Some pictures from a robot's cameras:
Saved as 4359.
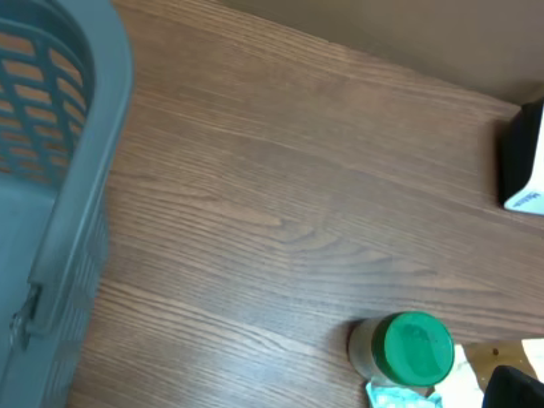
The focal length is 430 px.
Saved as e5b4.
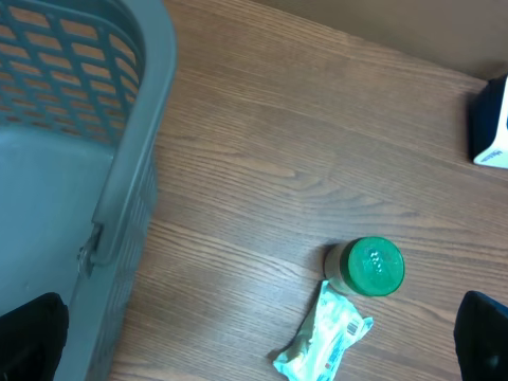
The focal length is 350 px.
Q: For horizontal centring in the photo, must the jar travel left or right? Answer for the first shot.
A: Left
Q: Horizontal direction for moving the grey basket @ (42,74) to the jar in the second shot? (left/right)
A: Right
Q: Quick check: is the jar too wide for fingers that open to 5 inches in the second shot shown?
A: No
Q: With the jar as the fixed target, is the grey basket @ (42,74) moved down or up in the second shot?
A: Down
